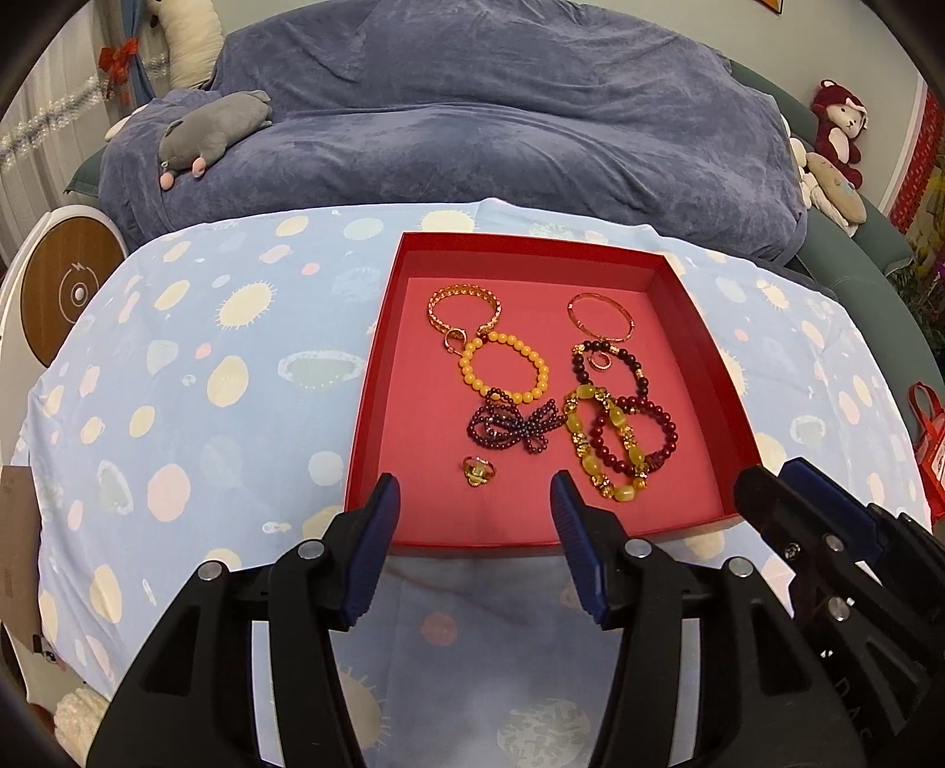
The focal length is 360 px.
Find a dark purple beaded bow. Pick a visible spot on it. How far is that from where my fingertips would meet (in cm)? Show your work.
Where the fingertips would meet: at (472, 478), depth ≈ 13.1 cm
Dark purple beaded bow: at (497, 425), depth ≈ 23.2 cm
Ahead = object depth - fingertip depth = 23.2 - 13.1 = 10.1 cm
Right of the fingertips ≈ 1.6 cm
Down from the fingertips ≈ -0.8 cm
Total distance = sqrt(ahead^2 + right^2 + down^2) = sqrt(10.1^2 + 1.6^2 + (-0.8)^2) = 10.3 cm
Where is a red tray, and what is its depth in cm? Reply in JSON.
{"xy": [418, 406], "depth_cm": 24.0}
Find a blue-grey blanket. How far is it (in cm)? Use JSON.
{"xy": [556, 105], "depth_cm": 86.5}
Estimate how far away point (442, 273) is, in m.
0.314
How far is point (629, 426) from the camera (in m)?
0.226
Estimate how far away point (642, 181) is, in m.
0.723
